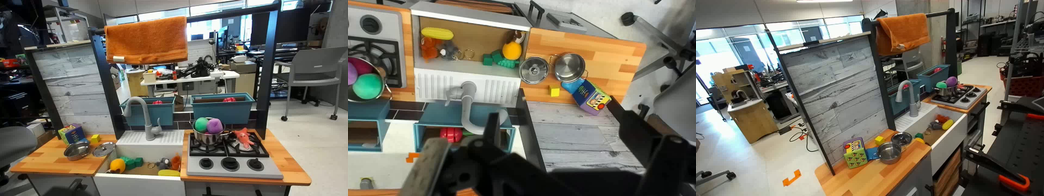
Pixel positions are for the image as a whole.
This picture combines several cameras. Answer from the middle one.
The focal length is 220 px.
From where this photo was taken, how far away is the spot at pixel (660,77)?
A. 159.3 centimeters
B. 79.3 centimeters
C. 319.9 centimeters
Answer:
A.
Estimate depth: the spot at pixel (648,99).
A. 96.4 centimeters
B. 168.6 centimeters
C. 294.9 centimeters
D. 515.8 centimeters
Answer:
B.
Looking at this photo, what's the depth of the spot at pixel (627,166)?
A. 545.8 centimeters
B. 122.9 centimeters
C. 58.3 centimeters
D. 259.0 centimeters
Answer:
C.
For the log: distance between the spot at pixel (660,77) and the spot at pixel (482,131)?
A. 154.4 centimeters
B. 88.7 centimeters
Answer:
A.
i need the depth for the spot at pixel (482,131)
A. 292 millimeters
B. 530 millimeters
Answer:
B.
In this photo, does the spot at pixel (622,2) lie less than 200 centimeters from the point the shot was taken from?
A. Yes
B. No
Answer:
A.
